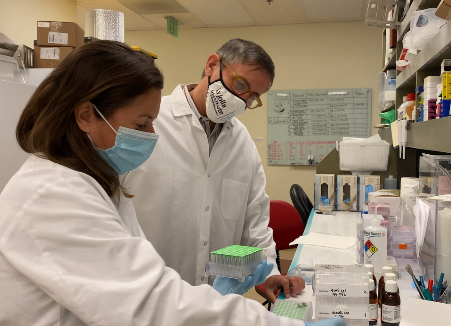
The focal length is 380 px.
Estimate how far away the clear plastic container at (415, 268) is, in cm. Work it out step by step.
Endpoints: (398, 268), (424, 268)
Real span ≈ 11.3 cm
Span in the image = 424 − 398 = 26 px
Depth = focal length × real span ÷ span in the image = 380 × 11.3 ÷ 26 = 165.2 cm
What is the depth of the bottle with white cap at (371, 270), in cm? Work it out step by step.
Endpoints: (364, 264), (376, 285)
Real span ≈ 8.0 cm
Span in the image = √((376 − 364)² + (285 − 264)²) = 24 px
Depth = focal length × real span ÷ span in the image = 380 × 8.0 ÷ 24 = 126.7 cm
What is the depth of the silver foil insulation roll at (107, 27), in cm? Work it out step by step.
Endpoints: (85, 26), (124, 26)
Real span ≈ 34.2 cm
Span in the image = 124 − 85 = 39 px
Depth = focal length × real span ÷ span in the image = 380 × 34.2 ÷ 39 = 333.2 cm
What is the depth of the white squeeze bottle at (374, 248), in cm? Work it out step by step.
Endpoints: (375, 217), (375, 272)
Real span ≈ 21.2 cm
Span in the image = 272 − 217 = 55 px
Depth = focal length × real span ÷ span in the image = 380 × 21.2 ÷ 55 = 146.5 cm
